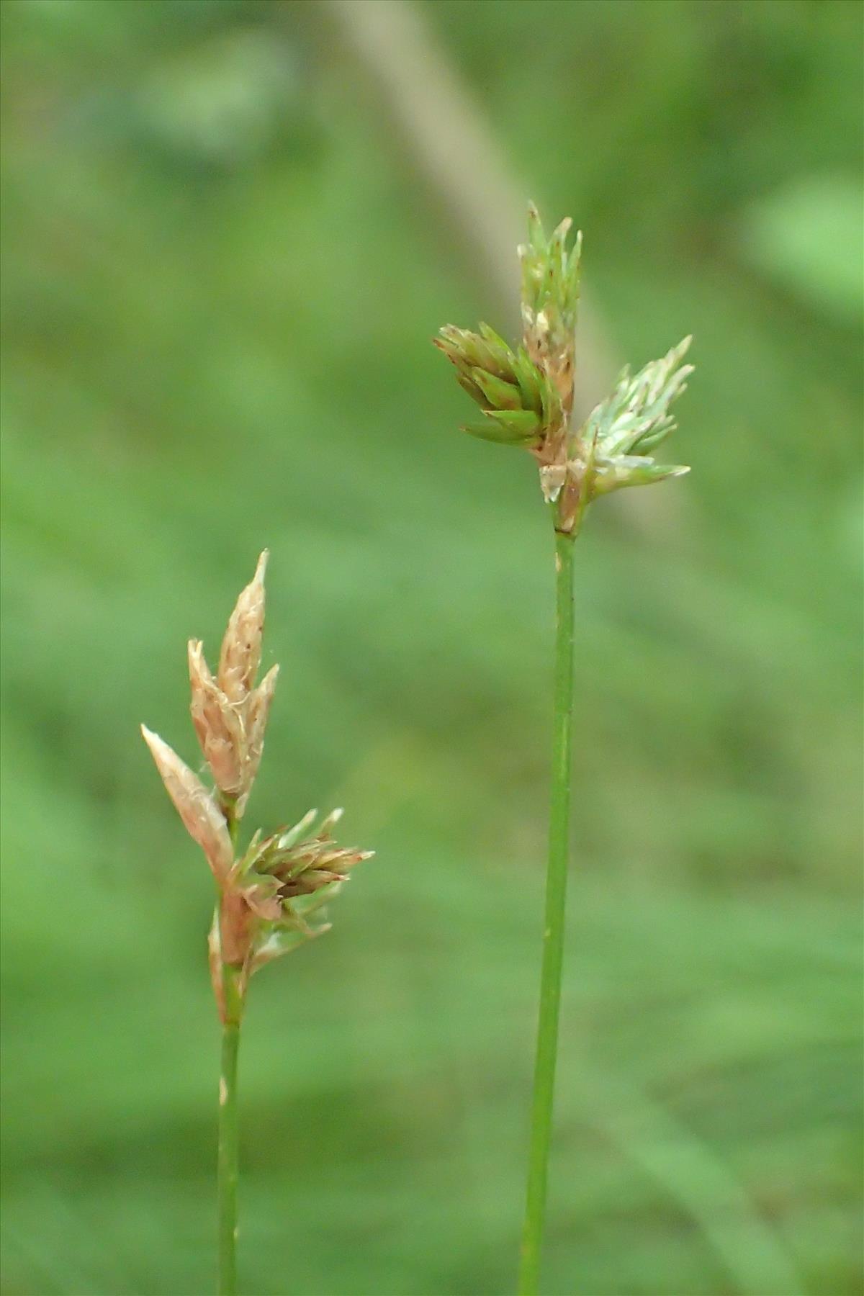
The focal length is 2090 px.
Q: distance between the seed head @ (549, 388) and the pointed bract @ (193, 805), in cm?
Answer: 3.0 cm
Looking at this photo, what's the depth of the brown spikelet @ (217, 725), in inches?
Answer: 4.4 in
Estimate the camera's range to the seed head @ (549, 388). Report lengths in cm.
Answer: 11.0 cm
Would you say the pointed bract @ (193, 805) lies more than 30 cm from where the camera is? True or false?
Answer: False
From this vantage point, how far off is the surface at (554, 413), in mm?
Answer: 111 mm
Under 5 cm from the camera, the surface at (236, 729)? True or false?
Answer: False
